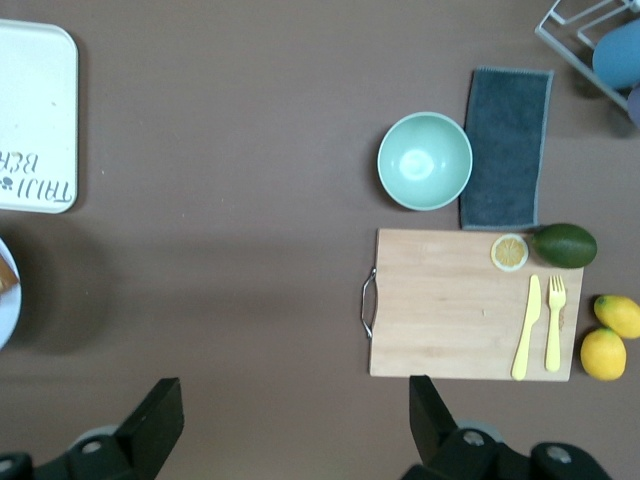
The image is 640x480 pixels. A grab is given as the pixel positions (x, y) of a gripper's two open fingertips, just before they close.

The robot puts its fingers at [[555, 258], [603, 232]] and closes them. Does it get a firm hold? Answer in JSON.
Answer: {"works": false, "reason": "finger_hits_object"}

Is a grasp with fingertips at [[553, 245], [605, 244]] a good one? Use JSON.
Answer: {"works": false, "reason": "finger_hits_object"}

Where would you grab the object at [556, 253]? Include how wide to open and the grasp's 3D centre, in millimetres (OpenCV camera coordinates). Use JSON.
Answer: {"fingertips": [[551, 272], [567, 216]], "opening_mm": 85, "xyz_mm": [349, 5, 564]}

